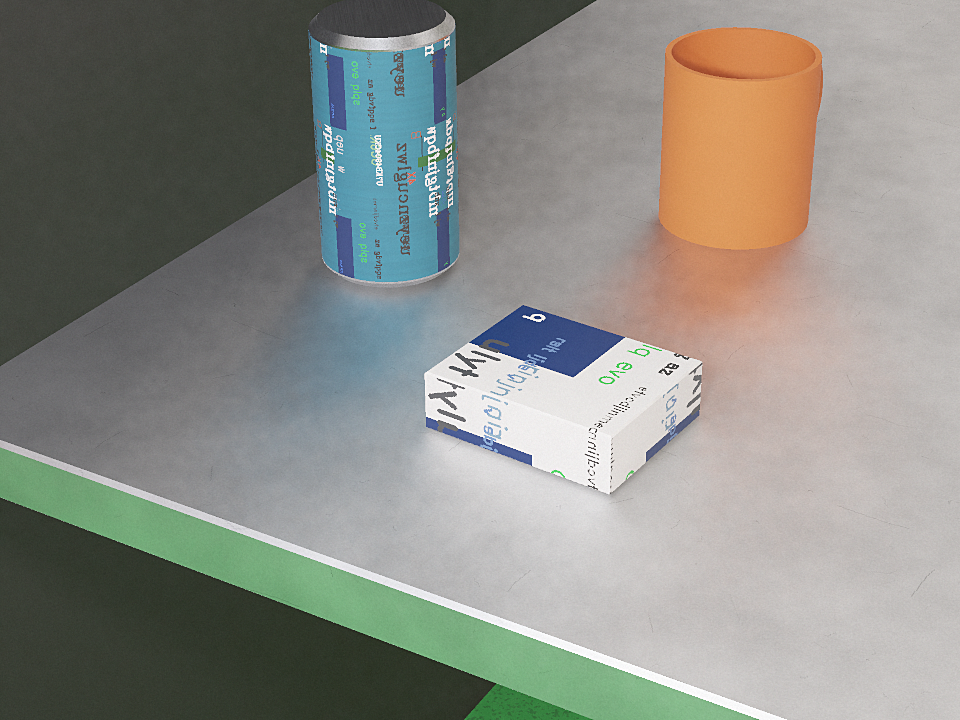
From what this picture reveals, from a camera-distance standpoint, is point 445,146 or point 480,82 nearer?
point 445,146

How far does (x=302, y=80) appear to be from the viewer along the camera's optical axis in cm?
118.0

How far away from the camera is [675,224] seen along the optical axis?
89.3 centimetres

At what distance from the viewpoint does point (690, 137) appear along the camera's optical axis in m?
0.864

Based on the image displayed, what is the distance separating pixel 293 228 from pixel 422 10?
143 mm

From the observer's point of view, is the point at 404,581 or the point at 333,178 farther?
the point at 333,178

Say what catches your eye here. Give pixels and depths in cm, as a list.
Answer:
- can (386, 140): 80.9 cm

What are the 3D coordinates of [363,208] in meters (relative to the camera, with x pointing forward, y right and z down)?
(0.827, -0.053, -0.069)

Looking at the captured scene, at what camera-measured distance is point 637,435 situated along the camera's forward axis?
2.306 feet

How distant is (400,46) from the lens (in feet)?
2.591

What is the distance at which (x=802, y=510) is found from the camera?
2.256ft

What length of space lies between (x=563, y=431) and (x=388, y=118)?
0.611ft

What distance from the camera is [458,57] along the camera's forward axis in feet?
4.419

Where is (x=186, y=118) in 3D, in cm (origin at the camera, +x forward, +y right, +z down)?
(108.5, -17.5, -14.4)

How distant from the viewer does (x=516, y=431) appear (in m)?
0.712

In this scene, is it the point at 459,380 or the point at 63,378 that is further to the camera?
the point at 63,378

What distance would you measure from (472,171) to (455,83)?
14.2 centimetres
